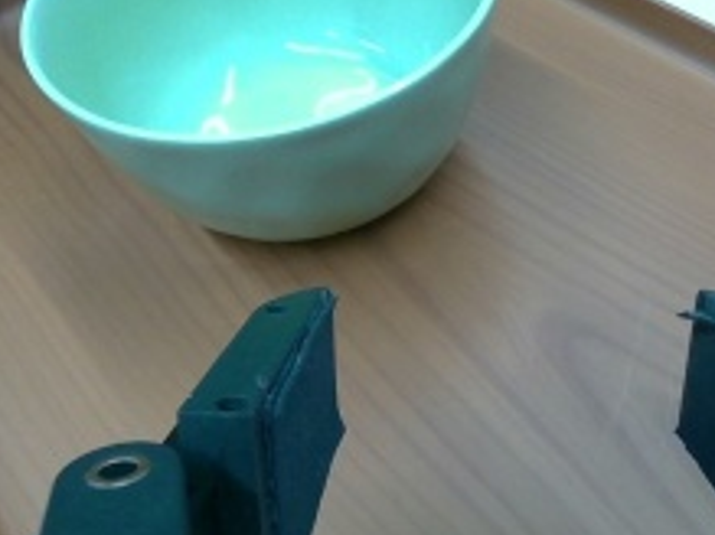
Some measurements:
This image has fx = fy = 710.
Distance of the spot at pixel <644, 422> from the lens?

approximately 164 mm

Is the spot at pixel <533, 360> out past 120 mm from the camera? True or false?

true

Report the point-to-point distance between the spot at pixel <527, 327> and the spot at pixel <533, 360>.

approximately 10 mm

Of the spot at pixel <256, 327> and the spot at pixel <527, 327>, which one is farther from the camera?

the spot at pixel <527, 327>

